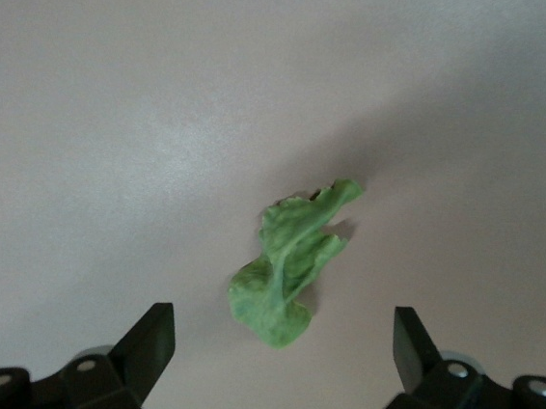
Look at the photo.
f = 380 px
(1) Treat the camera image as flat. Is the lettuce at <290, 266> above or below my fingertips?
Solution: above
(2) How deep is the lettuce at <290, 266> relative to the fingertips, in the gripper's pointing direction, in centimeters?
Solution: 7.9 cm
